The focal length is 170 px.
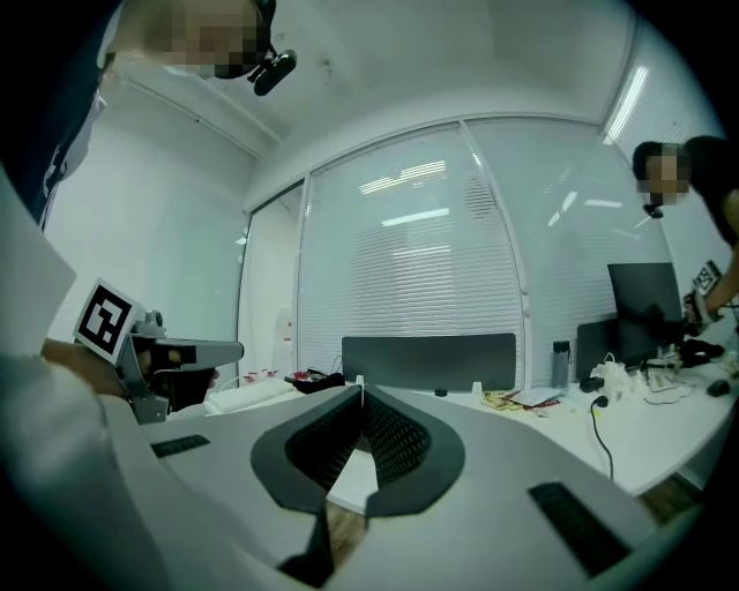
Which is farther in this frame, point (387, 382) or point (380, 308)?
point (380, 308)

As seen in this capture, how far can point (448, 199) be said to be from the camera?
30.74 inches

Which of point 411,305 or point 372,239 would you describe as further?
point 372,239

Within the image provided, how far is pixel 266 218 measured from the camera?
1528mm

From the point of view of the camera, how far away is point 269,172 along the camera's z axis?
5.176 feet

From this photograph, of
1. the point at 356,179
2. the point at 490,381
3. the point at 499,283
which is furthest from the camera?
the point at 356,179

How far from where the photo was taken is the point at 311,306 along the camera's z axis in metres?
1.044

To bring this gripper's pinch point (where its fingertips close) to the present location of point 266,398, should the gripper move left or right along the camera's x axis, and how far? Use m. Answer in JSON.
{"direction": "left", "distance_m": 0.407}

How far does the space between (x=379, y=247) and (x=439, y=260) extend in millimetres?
321

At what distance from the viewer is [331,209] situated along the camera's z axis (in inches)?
43.55

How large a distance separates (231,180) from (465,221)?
7.756 feet

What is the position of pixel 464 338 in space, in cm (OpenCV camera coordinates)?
(39.0, 15.8, 63.4)

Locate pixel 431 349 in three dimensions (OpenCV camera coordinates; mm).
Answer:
(267, 208, 686)

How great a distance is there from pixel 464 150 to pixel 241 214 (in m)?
2.127

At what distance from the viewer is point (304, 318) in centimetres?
105.5

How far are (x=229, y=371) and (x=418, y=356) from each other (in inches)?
67.72

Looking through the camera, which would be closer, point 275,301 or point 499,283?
point 499,283

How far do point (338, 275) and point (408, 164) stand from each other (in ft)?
2.701

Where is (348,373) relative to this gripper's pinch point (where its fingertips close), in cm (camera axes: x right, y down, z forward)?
(-8.8, 32.3, 73.3)

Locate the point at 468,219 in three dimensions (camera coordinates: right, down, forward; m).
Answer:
(0.485, -0.381, 0.725)

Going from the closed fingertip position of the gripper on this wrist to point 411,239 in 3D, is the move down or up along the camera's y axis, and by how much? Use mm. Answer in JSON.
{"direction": "up", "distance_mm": 354}

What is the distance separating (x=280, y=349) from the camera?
3.994 ft

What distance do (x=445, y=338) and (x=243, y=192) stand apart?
2.440 meters

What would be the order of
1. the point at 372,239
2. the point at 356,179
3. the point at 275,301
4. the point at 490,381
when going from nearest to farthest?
the point at 490,381 < the point at 372,239 < the point at 356,179 < the point at 275,301

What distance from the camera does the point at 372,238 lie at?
0.934 metres

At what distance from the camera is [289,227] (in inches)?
51.98

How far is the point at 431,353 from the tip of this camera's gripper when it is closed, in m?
0.663
